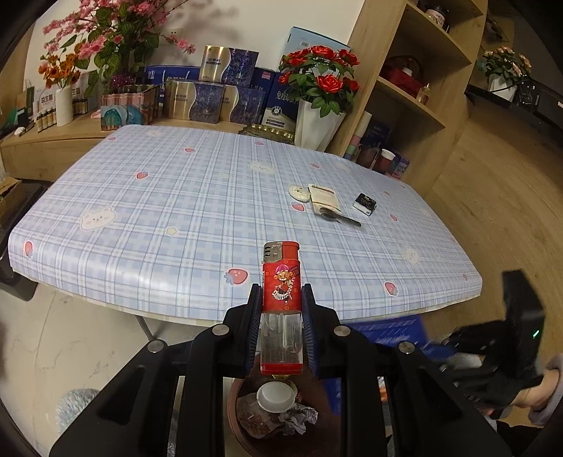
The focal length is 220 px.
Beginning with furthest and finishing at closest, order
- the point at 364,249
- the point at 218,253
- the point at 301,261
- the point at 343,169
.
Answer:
1. the point at 343,169
2. the point at 364,249
3. the point at 301,261
4. the point at 218,253

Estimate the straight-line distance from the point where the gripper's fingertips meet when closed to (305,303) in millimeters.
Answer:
29

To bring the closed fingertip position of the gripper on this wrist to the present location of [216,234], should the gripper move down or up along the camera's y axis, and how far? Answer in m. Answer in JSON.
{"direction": "up", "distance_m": 0.034}

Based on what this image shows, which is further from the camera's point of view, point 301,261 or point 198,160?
point 198,160

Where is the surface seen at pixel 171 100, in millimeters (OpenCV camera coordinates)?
(-437, -536, 669)

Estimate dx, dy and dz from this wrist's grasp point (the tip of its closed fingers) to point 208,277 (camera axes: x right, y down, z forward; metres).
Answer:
(-0.086, 0.019, 0.120)

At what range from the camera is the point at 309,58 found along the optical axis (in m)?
0.515

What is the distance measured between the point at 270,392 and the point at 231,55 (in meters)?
1.064

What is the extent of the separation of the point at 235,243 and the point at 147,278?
0.132 metres

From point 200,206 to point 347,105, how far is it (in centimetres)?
64.5

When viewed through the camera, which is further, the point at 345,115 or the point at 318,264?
the point at 345,115

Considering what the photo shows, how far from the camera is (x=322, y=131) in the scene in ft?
2.281

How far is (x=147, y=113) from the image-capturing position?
583 mm

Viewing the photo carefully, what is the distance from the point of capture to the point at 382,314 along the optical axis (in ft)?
0.994

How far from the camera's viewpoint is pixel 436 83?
0.627m

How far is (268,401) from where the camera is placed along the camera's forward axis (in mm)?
381

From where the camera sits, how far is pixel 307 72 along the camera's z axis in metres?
0.600

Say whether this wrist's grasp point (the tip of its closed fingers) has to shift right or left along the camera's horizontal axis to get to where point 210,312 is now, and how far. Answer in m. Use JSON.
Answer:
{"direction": "left", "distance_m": 0.082}

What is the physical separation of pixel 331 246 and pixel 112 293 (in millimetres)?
341

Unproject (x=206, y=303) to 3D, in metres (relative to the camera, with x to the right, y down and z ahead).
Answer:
(-0.086, 0.082, 0.235)

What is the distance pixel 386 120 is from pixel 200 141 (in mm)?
956

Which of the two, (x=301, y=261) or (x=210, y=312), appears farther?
(x=301, y=261)

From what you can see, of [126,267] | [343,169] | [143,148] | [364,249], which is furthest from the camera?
[343,169]

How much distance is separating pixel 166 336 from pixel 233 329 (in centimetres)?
67.9

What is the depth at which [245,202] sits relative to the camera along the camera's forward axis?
383 mm

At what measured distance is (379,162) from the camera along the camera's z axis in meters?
0.829

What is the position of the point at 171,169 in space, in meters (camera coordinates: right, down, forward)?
(-0.226, -0.134, 0.396)
